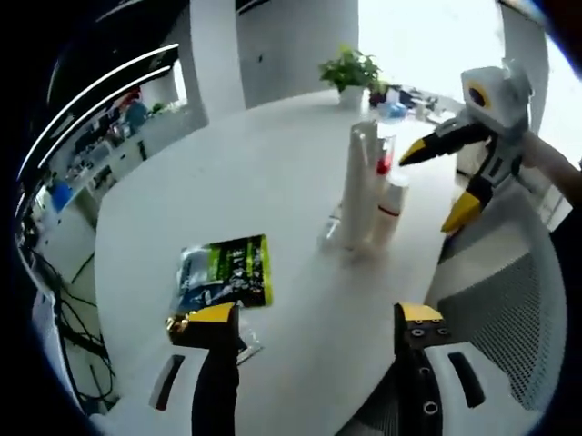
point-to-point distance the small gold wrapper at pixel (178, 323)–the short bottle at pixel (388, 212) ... 31 centimeters
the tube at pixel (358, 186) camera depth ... 16 centimeters
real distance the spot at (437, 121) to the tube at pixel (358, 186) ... 106 centimeters
